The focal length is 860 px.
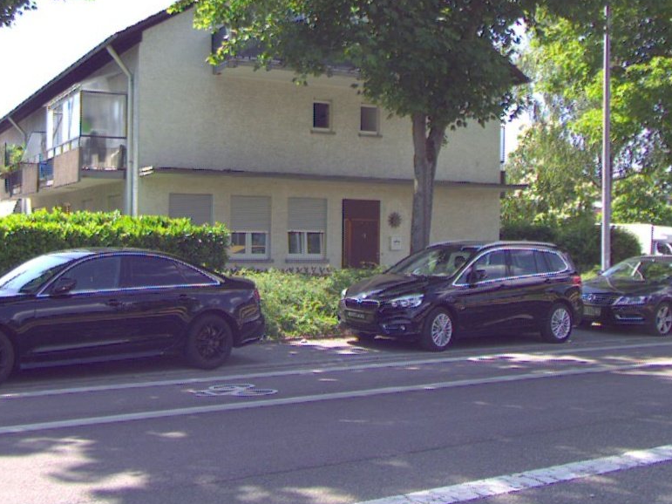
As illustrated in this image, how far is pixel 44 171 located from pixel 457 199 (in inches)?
505

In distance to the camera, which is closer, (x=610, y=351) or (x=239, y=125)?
(x=610, y=351)

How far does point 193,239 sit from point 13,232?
388 cm

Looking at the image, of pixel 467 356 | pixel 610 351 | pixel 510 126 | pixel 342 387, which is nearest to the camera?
pixel 342 387

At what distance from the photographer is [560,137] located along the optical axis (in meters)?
33.6

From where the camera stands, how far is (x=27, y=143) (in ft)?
98.4

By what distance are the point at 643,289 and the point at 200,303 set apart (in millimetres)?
9579

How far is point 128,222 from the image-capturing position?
17225 mm

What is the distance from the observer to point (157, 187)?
73.3ft

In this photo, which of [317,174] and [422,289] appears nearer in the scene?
[422,289]

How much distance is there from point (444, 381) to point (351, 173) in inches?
596

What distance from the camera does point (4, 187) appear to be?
101ft

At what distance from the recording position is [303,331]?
46.4 ft

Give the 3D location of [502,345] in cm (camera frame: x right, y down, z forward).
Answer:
(239, 133, 1336)

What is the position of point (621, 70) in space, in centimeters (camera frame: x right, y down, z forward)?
(771, -484, 2530)

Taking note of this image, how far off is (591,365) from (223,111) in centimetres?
1459

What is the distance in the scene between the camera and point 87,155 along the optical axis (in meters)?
24.2

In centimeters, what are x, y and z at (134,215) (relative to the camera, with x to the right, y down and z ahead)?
(-453, -78, 1881)

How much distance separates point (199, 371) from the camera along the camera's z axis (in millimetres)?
9858

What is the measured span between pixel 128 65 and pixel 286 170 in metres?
5.00

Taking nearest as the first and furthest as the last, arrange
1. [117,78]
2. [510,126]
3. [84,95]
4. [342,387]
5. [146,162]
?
1. [342,387]
2. [146,162]
3. [117,78]
4. [84,95]
5. [510,126]

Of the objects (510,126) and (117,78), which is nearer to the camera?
(117,78)

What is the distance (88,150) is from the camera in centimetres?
2481
